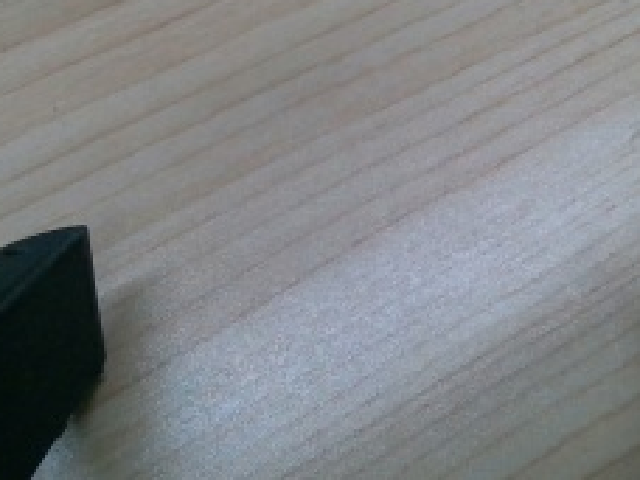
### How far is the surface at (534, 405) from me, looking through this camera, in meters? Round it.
~0.11 m

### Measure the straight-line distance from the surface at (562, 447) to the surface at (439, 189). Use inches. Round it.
~2 in

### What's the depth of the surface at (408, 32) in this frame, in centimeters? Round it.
~15 cm

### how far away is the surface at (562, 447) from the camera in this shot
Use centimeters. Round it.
~11 cm

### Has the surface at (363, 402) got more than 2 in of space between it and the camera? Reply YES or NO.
YES

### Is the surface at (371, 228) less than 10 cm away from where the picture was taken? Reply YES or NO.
NO

